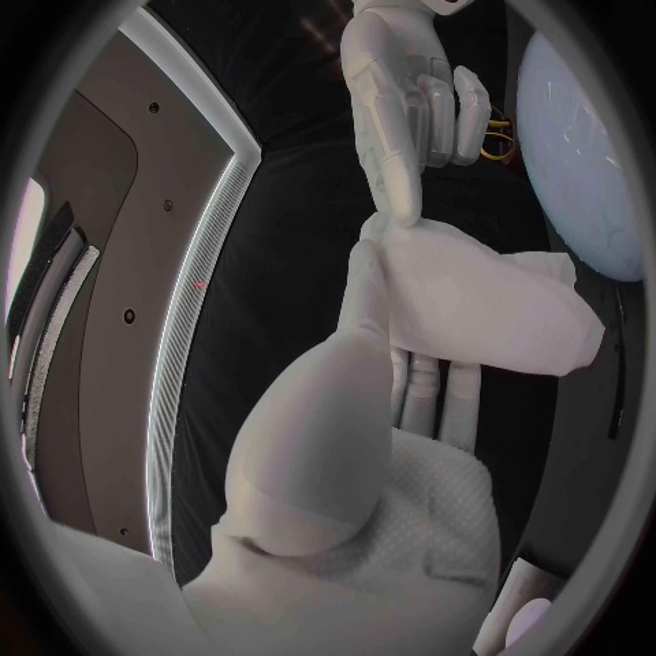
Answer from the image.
Query: Compare the depth of pixel (x=224, y=144) and pixel (x=330, y=235); which is closer to the camera?
Result: pixel (x=330, y=235)
Query: how far is pixel (x=309, y=178) from pixel (x=275, y=309) in real life
In centimetres, please. Leave out the unit.
Result: 69.5
Query: I want to know how far pixel (x=319, y=246) is from the camera. In centimetres, please. Leave out the unit.
Result: 79.5
Query: Find the distance between pixel (x=309, y=178) and the camera. In centimetres, please. Leave out the unit.
Result: 98.3
Query: quick q: pixel (x=275, y=309) farther from cam than pixel (x=179, y=293)? True or false?
Result: false
Query: What depth would a depth sensor at the camera report for pixel (x=332, y=252)? In centimetres, please. Leave out the unit.
Result: 75.3
Query: Estimate how far pixel (x=179, y=293) lies from pixel (x=319, y=246) in the physical scene. In centimetres, please. Leave out the unit.
Result: 98.8
